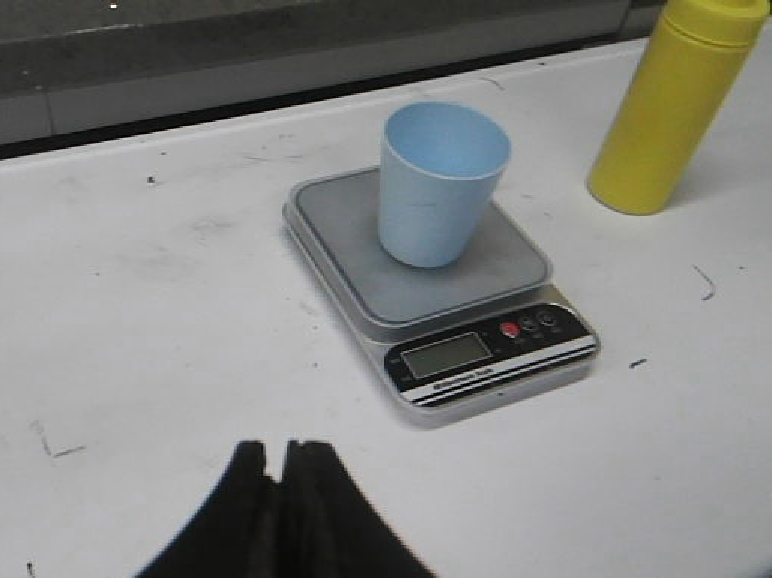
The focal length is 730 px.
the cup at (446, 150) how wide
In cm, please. Around 6.5 cm
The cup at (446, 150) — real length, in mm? Around 100 mm
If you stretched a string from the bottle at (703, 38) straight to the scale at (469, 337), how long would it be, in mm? Around 249 mm
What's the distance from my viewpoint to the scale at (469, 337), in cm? Around 46.2 cm
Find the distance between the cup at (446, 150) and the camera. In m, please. Around 0.464 m
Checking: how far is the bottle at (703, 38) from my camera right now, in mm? Around 481 mm
